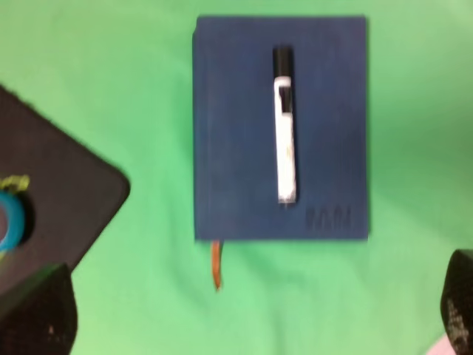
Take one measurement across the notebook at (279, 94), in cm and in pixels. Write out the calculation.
Physical size: about 20.4 cm
Endpoints: (279, 17), (281, 239)
Size in the image = sqrt((281 - 279)^2 + (239 - 17)^2) = 222 px
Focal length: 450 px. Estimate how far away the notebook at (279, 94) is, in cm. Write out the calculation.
Depth = focal length * physical size / size in the image = 450 * 20.4 / 222 = 41.4 cm
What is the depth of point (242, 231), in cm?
40.7
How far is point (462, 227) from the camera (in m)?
0.426
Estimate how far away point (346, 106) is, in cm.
41.7
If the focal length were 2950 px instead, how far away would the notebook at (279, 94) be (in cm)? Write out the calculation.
Depth = focal length * physical size / size in the image = 2950 * 20.4 / 222 = 271.1 cm
